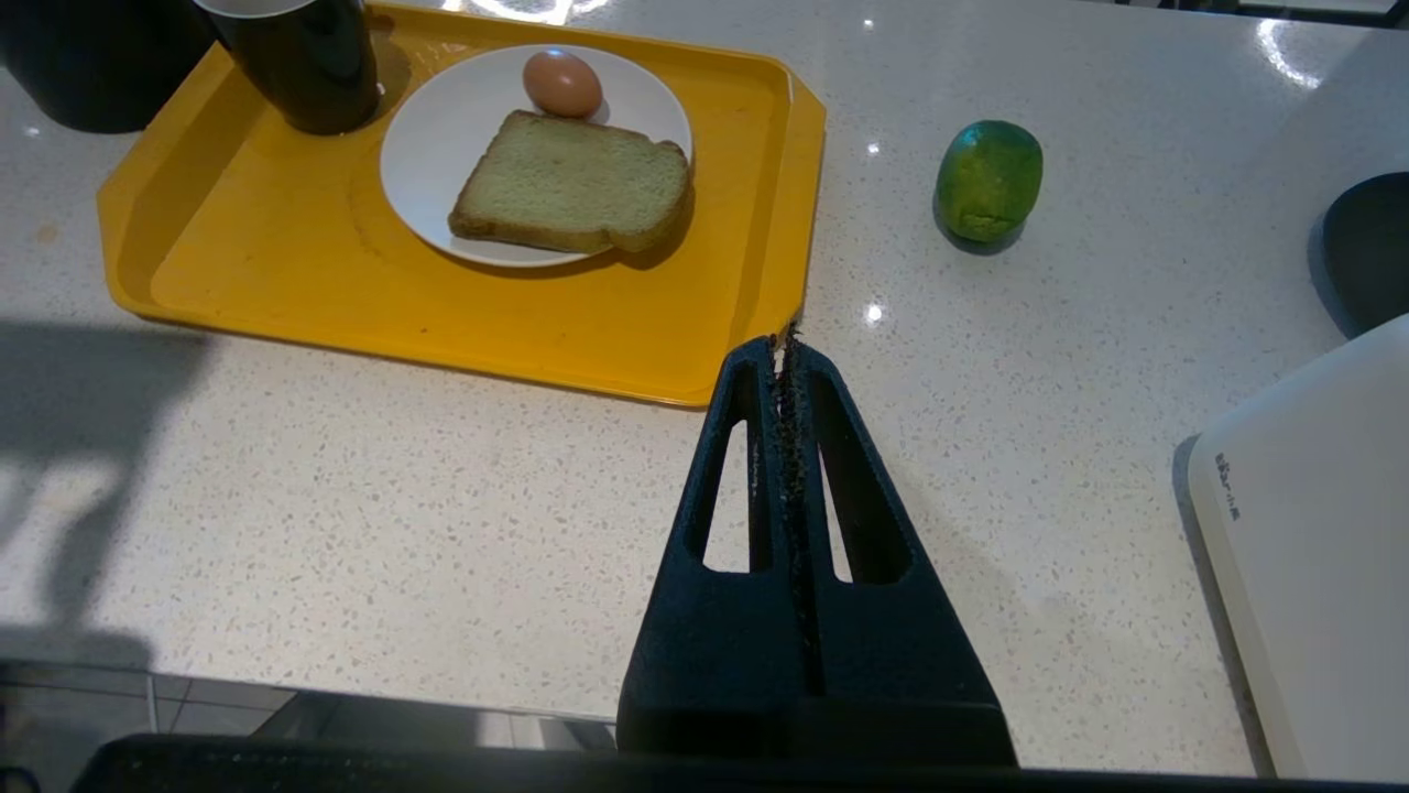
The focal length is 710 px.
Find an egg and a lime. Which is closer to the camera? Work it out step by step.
Egg: at (561, 82), depth ~ 46.6 cm
Lime: at (990, 178), depth ~ 42.0 cm
Comparison: 42.0 < 46.6
Closer: lime
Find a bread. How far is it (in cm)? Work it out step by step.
Pixel: (569, 184)
Edges: (472, 171), (689, 201)
Size in the image = sqrt((689 - 472)**2 + (201 - 171)**2) = 219 px
True size ~ 14.0 cm
Depth = focal length * true size / size in the image = 710 * 14.0 / 219 = 45.4 cm
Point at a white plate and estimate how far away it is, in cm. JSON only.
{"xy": [435, 154], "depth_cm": 46.6}
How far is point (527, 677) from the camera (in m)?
0.333
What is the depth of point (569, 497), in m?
0.374
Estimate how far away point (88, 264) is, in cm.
42.2
